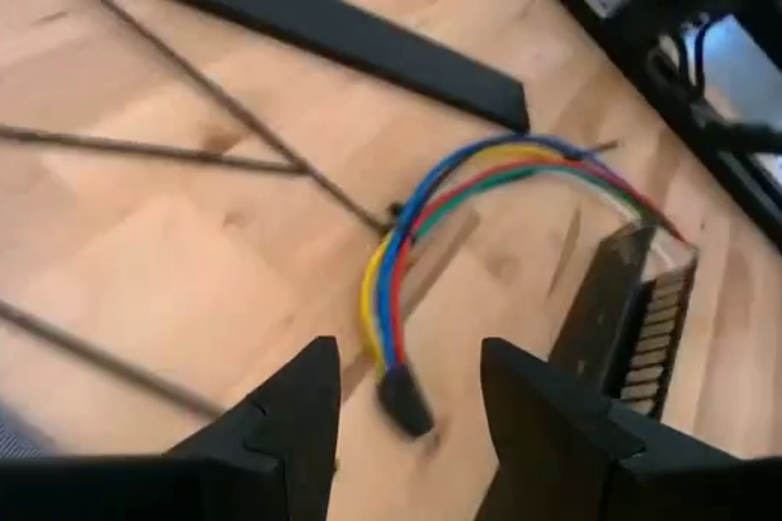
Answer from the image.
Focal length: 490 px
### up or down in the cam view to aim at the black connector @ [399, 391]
down

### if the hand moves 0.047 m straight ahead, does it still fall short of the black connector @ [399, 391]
yes

